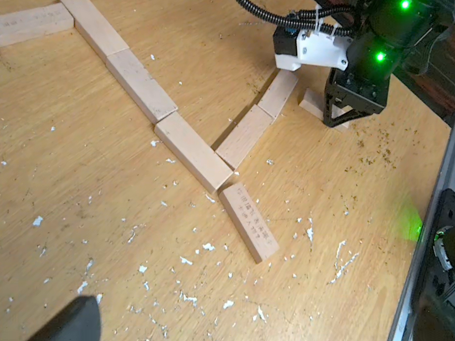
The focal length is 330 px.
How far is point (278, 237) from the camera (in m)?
0.349
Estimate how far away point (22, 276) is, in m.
0.246
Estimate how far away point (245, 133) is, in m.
0.388
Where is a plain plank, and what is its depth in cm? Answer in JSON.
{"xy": [20, 26], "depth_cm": 33.6}
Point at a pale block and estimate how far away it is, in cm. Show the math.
Pixel: (197, 155)
Edge pixels: (163, 119), (223, 184)
Apparent span = sqrt((223 - 163)**2 + (184 - 119)**2) = 88 px
Real span ~ 9.0 cm
Distance from the camera = focal length * real span / apparent span = 330 * 9.0 / 88 = 33.8 cm
